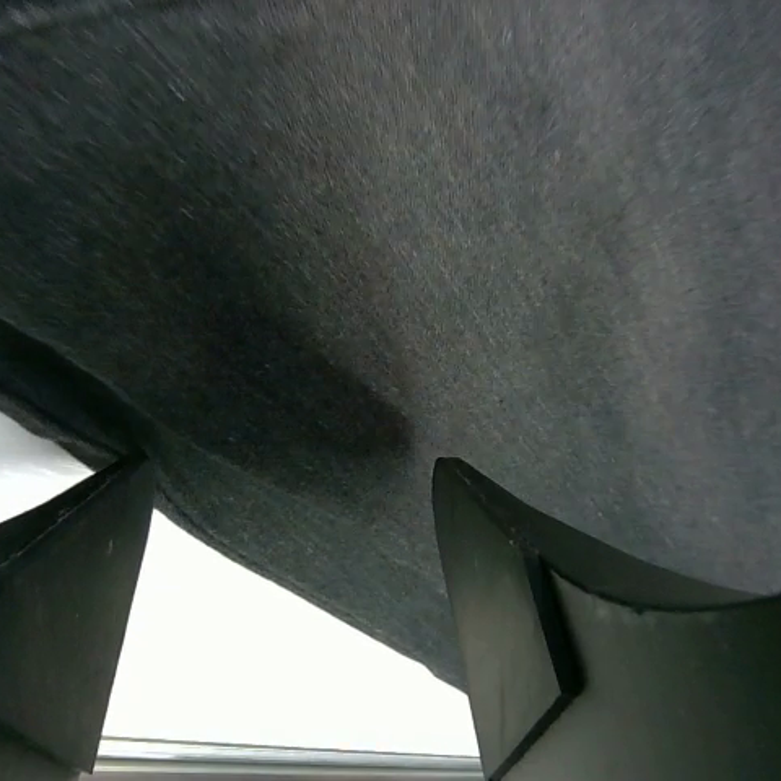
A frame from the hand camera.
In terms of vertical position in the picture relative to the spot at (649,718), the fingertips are further up.
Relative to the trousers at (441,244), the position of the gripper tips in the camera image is lower.
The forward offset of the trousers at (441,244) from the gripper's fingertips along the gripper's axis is 3.6 cm.
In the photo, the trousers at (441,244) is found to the right of the gripper.
